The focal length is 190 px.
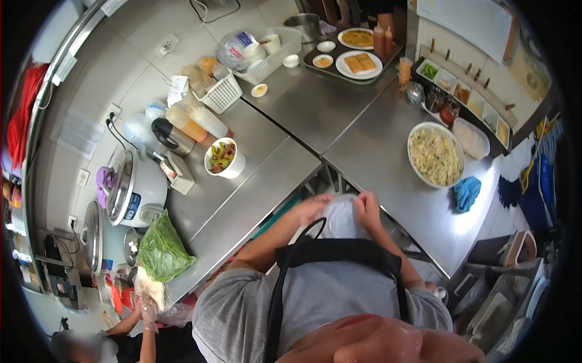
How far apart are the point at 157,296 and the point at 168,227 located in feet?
1.133

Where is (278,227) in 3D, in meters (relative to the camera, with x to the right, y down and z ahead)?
(-0.015, 0.115, 0.437)

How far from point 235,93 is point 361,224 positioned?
0.714 meters

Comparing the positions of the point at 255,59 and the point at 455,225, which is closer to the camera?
the point at 455,225

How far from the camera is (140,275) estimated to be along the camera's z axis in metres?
0.621

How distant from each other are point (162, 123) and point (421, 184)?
38.29 inches

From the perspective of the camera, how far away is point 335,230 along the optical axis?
0.432m

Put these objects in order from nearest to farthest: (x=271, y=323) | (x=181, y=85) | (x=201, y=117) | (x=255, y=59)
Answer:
1. (x=271, y=323)
2. (x=201, y=117)
3. (x=181, y=85)
4. (x=255, y=59)

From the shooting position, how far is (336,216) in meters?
0.435

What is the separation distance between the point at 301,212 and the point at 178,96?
68.8cm

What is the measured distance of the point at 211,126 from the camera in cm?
61.4

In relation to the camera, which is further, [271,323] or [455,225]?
[455,225]

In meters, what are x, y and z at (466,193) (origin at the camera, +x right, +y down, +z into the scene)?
(0.520, 0.039, 0.335)

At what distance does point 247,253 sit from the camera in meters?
0.373

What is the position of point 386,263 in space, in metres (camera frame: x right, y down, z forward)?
(0.183, 0.151, 0.273)

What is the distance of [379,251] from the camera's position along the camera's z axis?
30.0 cm

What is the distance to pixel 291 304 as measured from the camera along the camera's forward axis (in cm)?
19.1

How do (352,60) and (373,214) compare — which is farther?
(352,60)

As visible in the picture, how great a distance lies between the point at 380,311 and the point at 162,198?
0.839 m

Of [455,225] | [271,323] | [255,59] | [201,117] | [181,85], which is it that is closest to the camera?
[271,323]

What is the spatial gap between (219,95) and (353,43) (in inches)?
24.97

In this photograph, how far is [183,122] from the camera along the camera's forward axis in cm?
63.7

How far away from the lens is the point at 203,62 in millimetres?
635
